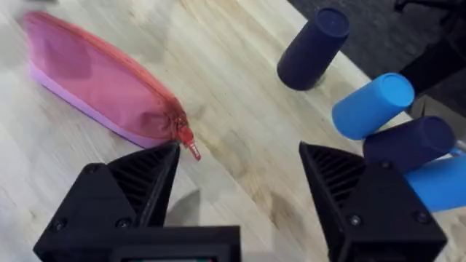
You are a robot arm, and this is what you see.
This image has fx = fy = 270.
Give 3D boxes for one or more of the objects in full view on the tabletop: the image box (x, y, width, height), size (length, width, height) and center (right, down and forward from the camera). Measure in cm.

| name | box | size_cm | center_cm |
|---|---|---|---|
| dark navy cup | [277, 8, 73, 82] | [6.1, 6.0, 12.2] | [11.1, -11.5, 39.9] |
| blue cup | [332, 73, 82, 67] | [6.2, 6.1, 10.4] | [20.2, -3.0, 39.4] |

